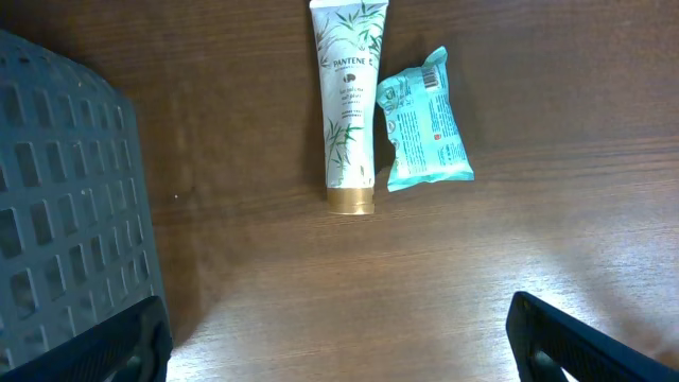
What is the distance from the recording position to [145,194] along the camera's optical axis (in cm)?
37.3

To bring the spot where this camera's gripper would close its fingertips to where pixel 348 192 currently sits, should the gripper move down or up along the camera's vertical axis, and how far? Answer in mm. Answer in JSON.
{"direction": "up", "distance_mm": 33}

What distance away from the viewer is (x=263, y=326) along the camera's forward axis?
404 millimetres

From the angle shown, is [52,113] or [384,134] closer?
[52,113]

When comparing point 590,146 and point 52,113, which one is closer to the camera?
point 52,113

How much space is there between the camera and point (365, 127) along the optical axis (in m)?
0.33

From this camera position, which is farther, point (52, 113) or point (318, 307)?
point (318, 307)

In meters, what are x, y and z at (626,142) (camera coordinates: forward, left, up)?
(0.374, -0.313, 0.054)

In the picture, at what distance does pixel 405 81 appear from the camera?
33.5 centimetres

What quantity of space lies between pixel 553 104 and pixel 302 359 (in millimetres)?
404

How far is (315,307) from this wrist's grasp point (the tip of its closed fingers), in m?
0.32

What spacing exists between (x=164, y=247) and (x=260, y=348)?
162mm

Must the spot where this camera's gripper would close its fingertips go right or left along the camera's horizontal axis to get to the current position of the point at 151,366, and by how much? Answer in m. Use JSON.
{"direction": "left", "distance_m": 0.048}

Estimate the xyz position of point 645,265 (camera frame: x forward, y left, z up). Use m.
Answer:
(0.396, -0.354, -0.086)

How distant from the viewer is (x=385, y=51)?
358 mm

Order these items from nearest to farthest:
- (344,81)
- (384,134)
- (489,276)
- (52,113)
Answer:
(52,113) → (344,81) → (384,134) → (489,276)

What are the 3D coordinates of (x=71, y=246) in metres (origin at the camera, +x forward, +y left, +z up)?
(0.237, 0.187, -0.038)

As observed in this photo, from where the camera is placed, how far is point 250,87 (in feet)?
1.19

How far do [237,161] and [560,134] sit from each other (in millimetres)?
353

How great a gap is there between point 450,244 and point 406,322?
10.5 centimetres

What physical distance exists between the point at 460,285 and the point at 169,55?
0.41m

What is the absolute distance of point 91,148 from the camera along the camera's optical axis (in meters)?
0.28

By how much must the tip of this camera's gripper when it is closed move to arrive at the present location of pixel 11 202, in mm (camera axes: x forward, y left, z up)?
(95, 183, 28)

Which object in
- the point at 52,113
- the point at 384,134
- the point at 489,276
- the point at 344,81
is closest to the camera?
the point at 52,113

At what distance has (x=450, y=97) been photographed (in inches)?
14.39

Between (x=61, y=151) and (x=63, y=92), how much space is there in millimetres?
45

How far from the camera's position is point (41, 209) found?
8.38 inches
